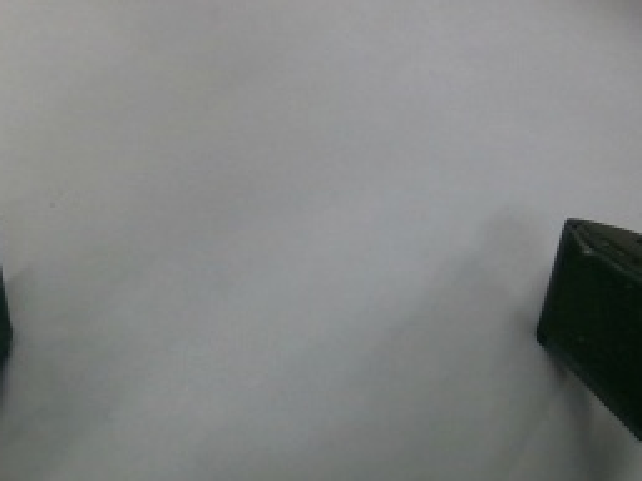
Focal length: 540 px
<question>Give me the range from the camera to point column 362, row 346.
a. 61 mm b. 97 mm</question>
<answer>b</answer>
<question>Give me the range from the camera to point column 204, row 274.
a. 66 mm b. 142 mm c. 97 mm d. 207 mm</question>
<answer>c</answer>
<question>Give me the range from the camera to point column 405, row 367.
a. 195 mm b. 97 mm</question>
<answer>b</answer>
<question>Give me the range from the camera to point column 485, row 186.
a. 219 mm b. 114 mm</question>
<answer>b</answer>
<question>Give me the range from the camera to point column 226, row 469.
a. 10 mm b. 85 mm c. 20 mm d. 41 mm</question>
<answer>b</answer>
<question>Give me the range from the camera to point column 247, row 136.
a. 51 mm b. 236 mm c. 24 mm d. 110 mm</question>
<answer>d</answer>
